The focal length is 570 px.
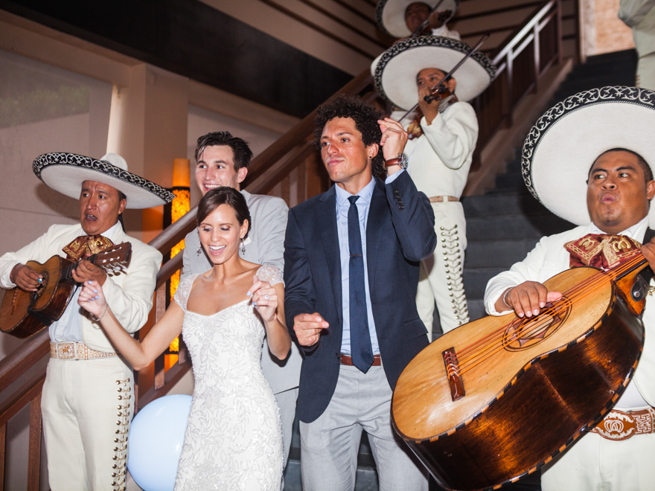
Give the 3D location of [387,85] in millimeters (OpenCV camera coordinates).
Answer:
(364, -975, 3467)

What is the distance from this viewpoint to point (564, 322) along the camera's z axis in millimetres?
1559

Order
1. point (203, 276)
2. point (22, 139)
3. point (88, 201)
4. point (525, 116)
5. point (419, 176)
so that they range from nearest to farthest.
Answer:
point (203, 276) < point (88, 201) < point (419, 176) < point (22, 139) < point (525, 116)

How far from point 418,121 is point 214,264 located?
1.67 m

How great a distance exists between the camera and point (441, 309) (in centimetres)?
309

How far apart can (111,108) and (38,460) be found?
3.15 metres

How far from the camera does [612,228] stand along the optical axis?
1.87 m

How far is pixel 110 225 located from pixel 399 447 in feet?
5.63

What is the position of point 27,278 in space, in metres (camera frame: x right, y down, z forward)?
(-1.35, 0.15, 2.52)

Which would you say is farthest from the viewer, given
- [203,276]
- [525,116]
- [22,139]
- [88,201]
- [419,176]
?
[525,116]

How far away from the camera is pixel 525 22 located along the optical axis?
18.8 feet

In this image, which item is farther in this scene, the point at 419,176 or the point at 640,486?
the point at 419,176

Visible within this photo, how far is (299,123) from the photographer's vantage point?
3.54m

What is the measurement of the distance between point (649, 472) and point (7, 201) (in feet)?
14.1

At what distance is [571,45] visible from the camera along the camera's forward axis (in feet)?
24.5

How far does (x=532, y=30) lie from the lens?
21.6 ft

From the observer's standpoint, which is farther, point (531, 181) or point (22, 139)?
point (22, 139)

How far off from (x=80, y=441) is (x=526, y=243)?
291 centimetres

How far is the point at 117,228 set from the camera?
271 cm

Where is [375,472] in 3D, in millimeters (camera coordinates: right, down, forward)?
(213, 1005, 2528)

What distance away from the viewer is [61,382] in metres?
2.41

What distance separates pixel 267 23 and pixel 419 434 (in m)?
5.17

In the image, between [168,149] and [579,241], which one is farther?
[168,149]
